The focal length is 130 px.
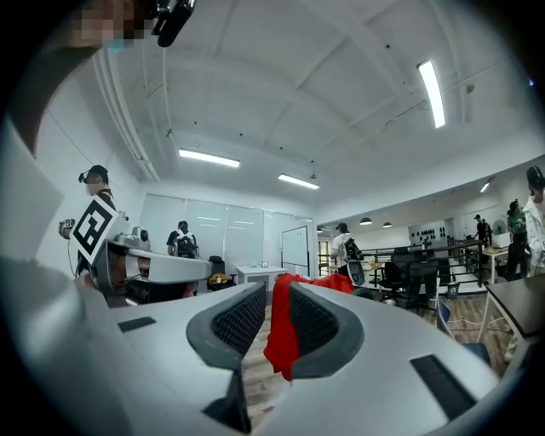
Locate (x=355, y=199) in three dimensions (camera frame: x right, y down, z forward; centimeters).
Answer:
(272.1, -61.9, 386.1)

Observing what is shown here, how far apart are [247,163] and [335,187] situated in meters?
3.381

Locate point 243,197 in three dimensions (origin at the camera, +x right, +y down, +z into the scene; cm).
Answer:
(-100.9, -65.3, 405.7)

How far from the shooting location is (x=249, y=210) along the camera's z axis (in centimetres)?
408.3

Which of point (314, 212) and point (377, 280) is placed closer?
point (377, 280)

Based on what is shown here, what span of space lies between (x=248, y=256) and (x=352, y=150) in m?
4.535

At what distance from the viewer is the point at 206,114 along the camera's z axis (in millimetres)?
2256

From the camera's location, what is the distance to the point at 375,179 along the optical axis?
3.248 m

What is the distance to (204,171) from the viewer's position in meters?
3.596

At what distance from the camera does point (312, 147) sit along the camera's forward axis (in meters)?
3.367

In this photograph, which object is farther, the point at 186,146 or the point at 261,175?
the point at 261,175

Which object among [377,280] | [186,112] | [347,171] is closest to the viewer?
[186,112]

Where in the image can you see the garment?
(280, 336)

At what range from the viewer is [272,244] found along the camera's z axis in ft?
13.839

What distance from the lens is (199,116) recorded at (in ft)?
7.396

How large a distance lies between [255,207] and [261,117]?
260.2cm

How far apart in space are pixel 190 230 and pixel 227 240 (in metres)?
1.090

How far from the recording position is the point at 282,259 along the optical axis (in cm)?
406.5
